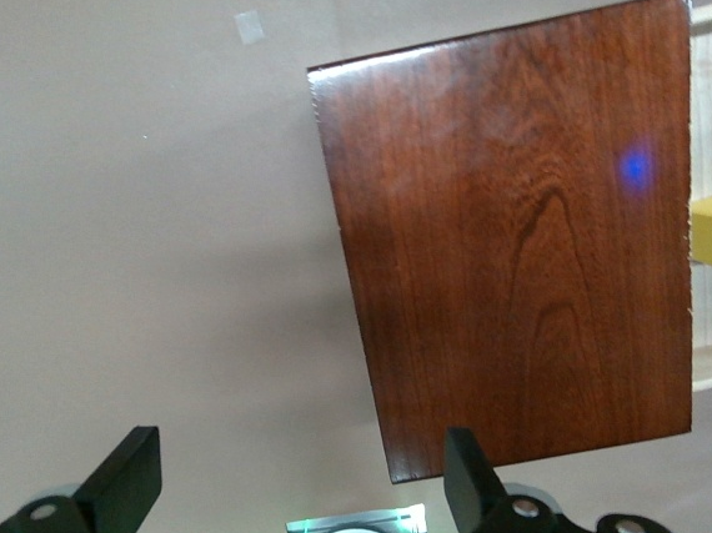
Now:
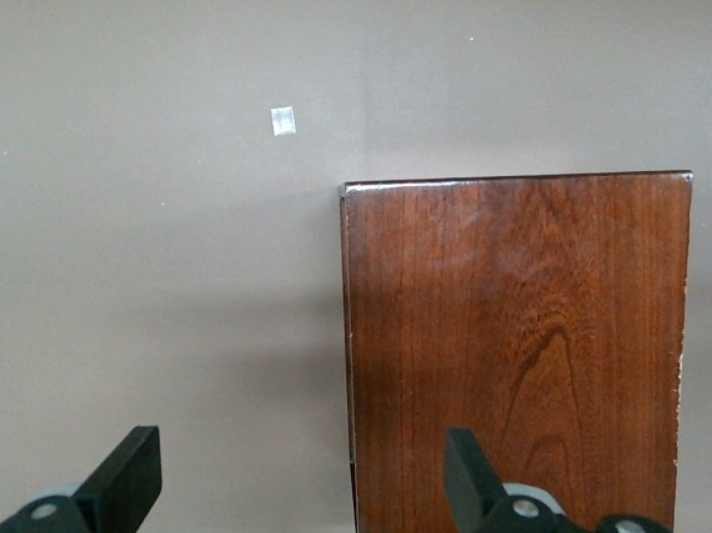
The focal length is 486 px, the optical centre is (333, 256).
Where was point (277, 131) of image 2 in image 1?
[245, 39]
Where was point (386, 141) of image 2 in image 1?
[361, 30]
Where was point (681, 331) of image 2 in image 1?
[688, 174]
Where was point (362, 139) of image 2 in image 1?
[335, 32]
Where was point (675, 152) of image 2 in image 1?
out of view
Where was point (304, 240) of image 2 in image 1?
[292, 151]
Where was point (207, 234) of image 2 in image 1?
[195, 160]
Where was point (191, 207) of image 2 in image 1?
[173, 136]
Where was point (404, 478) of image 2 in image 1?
[414, 362]
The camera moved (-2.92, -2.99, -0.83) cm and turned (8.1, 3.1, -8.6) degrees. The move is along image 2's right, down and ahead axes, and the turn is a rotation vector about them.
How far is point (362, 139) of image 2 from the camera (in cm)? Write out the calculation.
In image 1: (335, 32)
Lens distortion: small
Without the rotation = (335, 32) rotated by (-8.1, -3.1, 8.6) degrees = (336, 111)
Parallax in y = 111 − 139 = -28 px
Pixels from centre = 111 − 256 = -145 px
Depth = (focal length × move down − pixels from centre × move ahead) ÷ parallax = (486 × (-2.99) − (-145) × (-0.83)) ÷ (-28) = (-1453.14 − 120.35) ÷ (-28) = -1573.49 ÷ (-28) = 56.2 cm
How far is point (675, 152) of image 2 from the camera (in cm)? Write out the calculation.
In image 1: out of view, so can't triangulate
Depth by eye ≈ 55.9 cm
